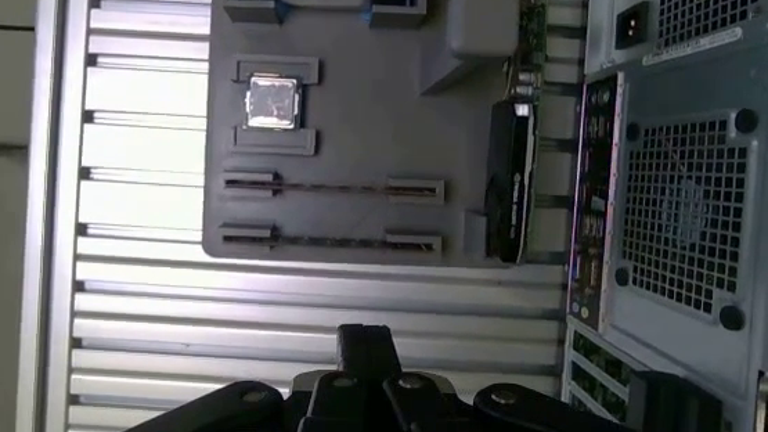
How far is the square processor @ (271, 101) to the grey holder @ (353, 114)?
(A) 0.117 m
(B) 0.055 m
B
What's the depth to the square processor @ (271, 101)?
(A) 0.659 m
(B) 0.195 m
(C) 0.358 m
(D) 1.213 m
C
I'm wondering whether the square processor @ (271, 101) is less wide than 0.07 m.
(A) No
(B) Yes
B
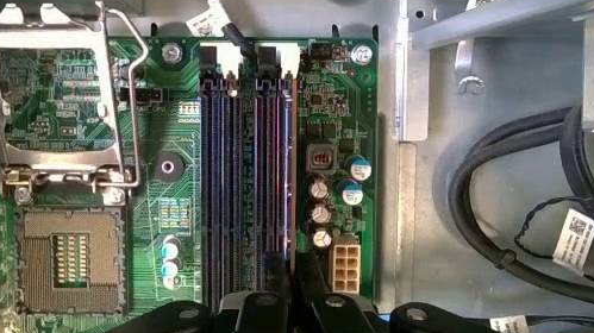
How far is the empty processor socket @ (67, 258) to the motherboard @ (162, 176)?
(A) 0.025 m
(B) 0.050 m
B
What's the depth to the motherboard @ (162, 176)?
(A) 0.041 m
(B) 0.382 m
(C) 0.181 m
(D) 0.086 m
C
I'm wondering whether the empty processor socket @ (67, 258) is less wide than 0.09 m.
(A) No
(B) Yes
B
